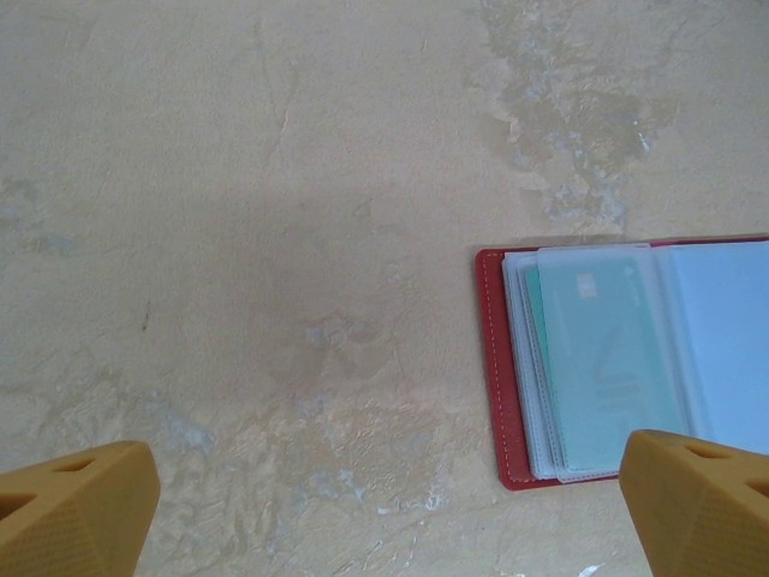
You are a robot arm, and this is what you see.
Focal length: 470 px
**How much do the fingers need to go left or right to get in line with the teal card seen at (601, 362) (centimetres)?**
right by 9.5

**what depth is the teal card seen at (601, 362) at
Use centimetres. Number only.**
20.2

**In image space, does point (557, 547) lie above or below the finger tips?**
below

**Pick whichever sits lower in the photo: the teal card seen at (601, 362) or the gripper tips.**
the gripper tips

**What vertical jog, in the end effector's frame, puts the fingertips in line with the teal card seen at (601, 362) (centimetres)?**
down by 4.7

